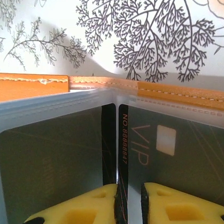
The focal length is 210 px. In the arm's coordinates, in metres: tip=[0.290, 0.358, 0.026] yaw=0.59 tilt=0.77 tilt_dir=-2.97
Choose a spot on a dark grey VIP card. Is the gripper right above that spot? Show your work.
Dark grey VIP card: at (186, 161)
Where the gripper would land: (137, 189)
Gap right in the image: about 0.024 m
Gap up in the image: about 0.020 m
Image right, in the arm's axes = (cos(yaw), sin(yaw)) = (cos(0.59), sin(0.59)) = (0.831, 0.556)
Image up, in the arm's axes = (-sin(yaw), cos(yaw)) = (-0.556, 0.831)
Move = gap right * image right + gap up * image up = 0.024 * (0.831, 0.556) + 0.020 * (-0.556, 0.831) = (0.009, 0.030) m
Goal = tip + move = (0.290, 0.358) + (0.009, 0.030) = (0.299, 0.388) m
Length of the move = sqrt(0.009^2 + 0.030^2) = 0.031 m
Lined up (within 0.02 m)? 0.031 >= 0.02, so no
